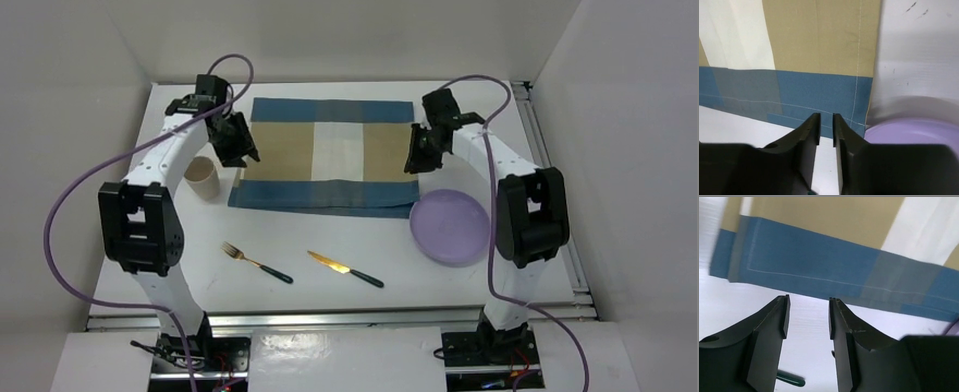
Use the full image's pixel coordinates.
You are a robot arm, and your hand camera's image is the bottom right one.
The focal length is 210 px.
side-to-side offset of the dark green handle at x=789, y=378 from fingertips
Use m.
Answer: 0.04 m to the left
